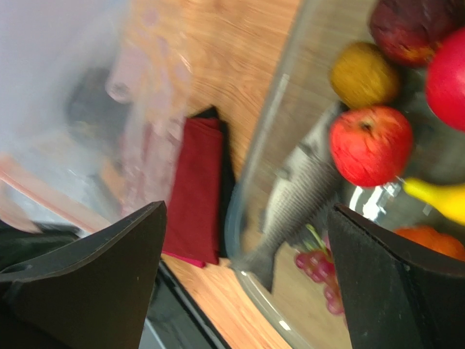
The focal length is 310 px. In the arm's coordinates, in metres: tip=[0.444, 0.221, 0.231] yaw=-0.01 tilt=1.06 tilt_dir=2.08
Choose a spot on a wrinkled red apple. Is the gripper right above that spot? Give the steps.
Wrinkled red apple: pixel (411, 23)
Going straight down, the gripper lands at: (372, 190)
Gap right in the image ≈ 0.037 m
Gap up in the image ≈ 0.126 m
Image right, in the arm's axes = (cos(yaw), sin(yaw)) = (cos(-0.01), sin(-0.01)) = (1.000, -0.010)
Image up, in the arm's axes = (-sin(yaw), cos(yaw)) = (0.010, 1.000)
Move = gap right * image right + gap up * image up = 0.037 * (1.000, -0.010) + 0.126 * (0.010, 1.000) = (0.038, 0.126) m
New position = tip + move = (0.444, 0.221) + (0.038, 0.126) = (0.482, 0.347) m
Length of the move = sqrt(0.038^2 + 0.126^2) = 0.132 m
Lined up (within 0.02 m)? 0.132 >= 0.02, so no
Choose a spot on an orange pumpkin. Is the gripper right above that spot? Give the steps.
Orange pumpkin: pixel (441, 243)
Going straight down, the gripper lands at: (372, 190)
Gap right in the image ≈ 0.052 m
Gap up in the image ≈ -0.039 m
Image right, in the arm's axes = (cos(yaw), sin(yaw)) = (cos(-0.01), sin(-0.01)) = (1.000, -0.010)
Image up, in the arm's axes = (-sin(yaw), cos(yaw)) = (0.010, 1.000)
Move = gap right * image right + gap up * image up = 0.052 * (1.000, -0.010) + (-0.039) * (0.010, 1.000) = (0.052, -0.040) m
New position = tip + move = (0.444, 0.221) + (0.052, -0.040) = (0.496, 0.181) m
Length of the move = sqrt(0.052^2 + (-0.040)^2) = 0.066 m
Lined up (within 0.02 m)? 0.066 >= 0.02, so no
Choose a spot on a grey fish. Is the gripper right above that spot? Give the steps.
Grey fish: pixel (306, 184)
Going straight down, the gripper lands at: (372, 190)
Gap right in the image ≈ -0.070 m
Gap up in the image ≈ 0.002 m
Image right, in the arm's axes = (cos(yaw), sin(yaw)) = (cos(-0.01), sin(-0.01)) = (1.000, -0.010)
Image up, in the arm's axes = (-sin(yaw), cos(yaw)) = (0.010, 1.000)
Move = gap right * image right + gap up * image up = -0.070 * (1.000, -0.010) + 0.002 * (0.010, 1.000) = (-0.070, 0.003) m
New position = tip + move = (0.444, 0.221) + (-0.070, 0.003) = (0.374, 0.224) m
Length of the move = sqrt((-0.070)^2 + 0.003^2) = 0.070 m
Lined up (within 0.02 m)? 0.070 >= 0.02, so no
